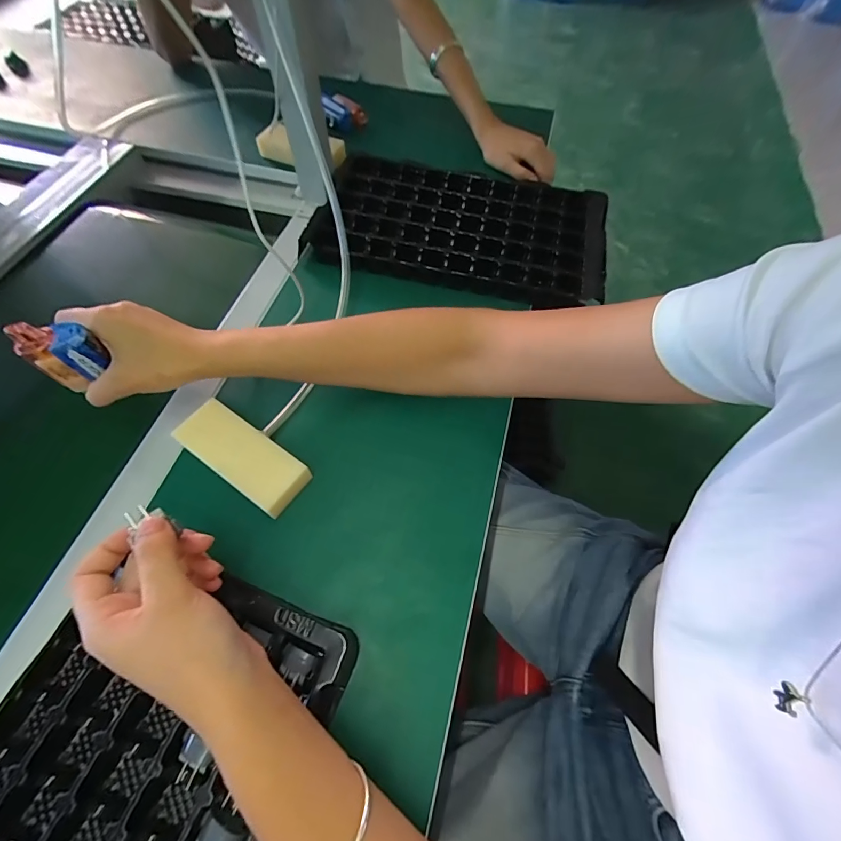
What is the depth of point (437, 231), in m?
0.514
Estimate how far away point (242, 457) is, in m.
0.360
